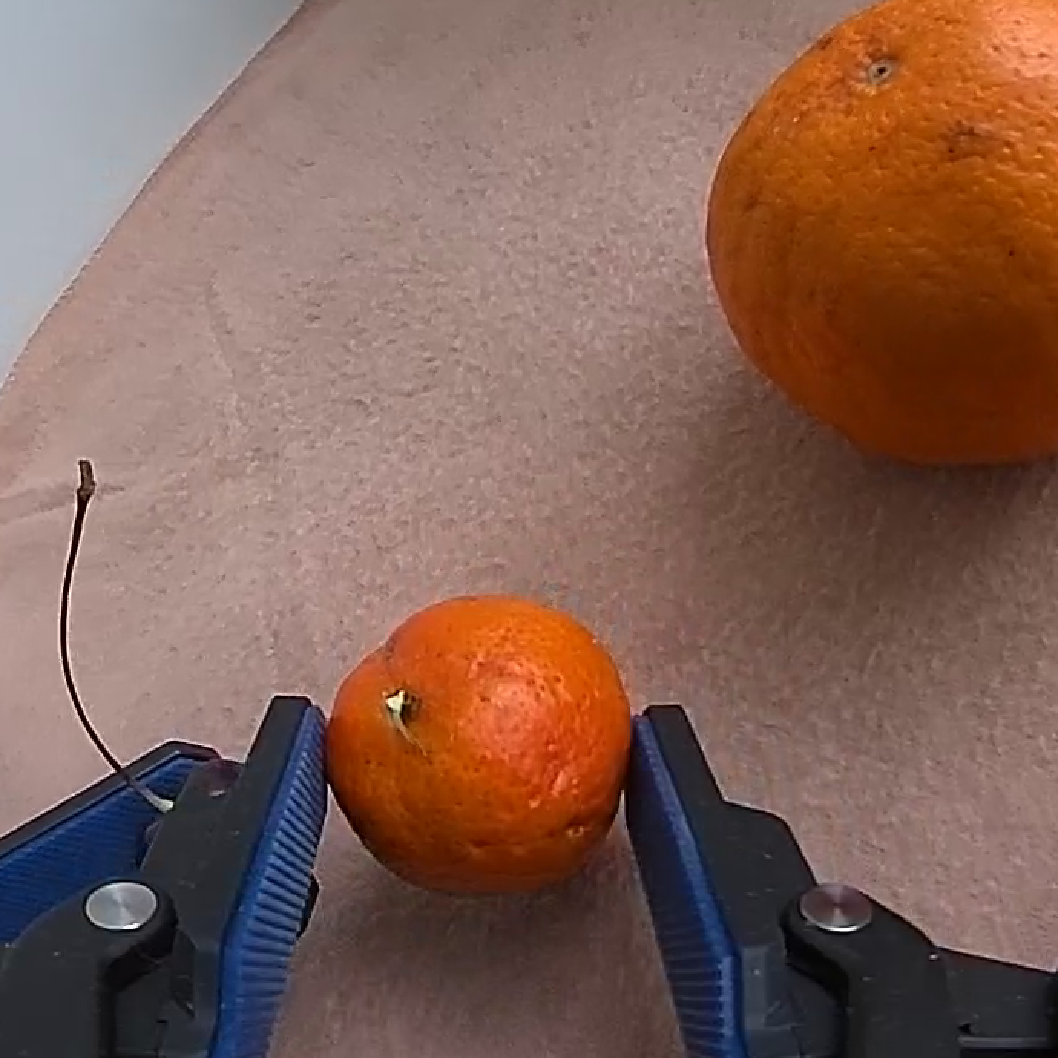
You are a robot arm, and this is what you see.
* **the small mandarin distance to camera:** 10.6 cm
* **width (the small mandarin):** 3.8 cm
